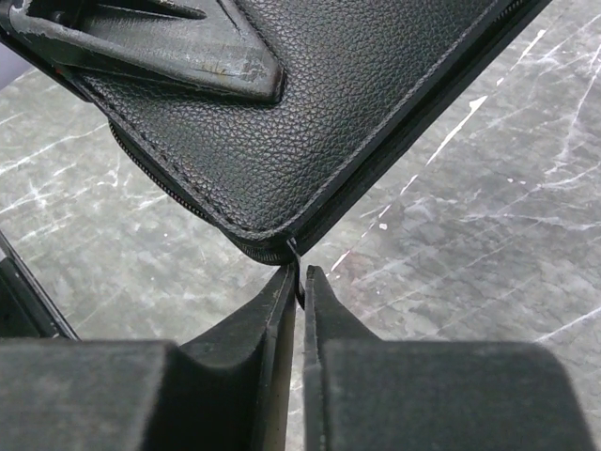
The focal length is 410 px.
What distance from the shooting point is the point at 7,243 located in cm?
43.8

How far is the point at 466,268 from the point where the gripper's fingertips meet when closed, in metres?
0.229

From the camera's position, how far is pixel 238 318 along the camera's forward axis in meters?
0.095

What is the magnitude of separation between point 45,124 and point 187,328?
33.2cm

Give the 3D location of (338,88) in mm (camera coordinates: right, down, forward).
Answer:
(12, -44, 130)

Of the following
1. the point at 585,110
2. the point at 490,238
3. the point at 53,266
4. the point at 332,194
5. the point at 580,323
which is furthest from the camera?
the point at 53,266

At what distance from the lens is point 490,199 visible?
0.353 meters

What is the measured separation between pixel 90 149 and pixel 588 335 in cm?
51.4

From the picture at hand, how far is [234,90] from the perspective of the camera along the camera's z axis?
5.14 inches

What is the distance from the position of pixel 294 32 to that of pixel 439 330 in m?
0.257

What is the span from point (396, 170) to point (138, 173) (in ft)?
0.888

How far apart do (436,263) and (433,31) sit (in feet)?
0.790

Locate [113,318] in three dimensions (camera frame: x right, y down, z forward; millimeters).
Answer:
(-170, 84, 375)

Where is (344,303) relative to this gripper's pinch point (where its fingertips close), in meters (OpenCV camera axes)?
(0.037, 0.047, 0.190)

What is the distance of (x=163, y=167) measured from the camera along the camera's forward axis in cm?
13.4

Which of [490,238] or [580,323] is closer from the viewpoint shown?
[580,323]

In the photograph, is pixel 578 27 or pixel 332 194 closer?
pixel 332 194

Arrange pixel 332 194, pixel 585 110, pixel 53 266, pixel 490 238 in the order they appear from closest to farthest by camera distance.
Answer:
pixel 332 194
pixel 490 238
pixel 585 110
pixel 53 266

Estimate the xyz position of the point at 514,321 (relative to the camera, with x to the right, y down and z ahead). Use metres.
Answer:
(0.165, 0.074, 0.307)

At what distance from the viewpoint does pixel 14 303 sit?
390mm

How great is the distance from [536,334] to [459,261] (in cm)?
7.8

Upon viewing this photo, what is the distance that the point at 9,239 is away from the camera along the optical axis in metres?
0.437

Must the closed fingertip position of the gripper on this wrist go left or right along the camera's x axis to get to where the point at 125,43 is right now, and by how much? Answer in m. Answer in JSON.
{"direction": "left", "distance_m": 0.059}

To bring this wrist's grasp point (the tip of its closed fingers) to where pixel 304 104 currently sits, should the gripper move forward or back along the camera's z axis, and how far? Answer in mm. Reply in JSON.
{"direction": "back", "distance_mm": 18}

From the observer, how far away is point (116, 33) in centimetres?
13.9

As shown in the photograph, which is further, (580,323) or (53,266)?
(53,266)

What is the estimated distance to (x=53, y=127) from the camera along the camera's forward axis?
497 millimetres
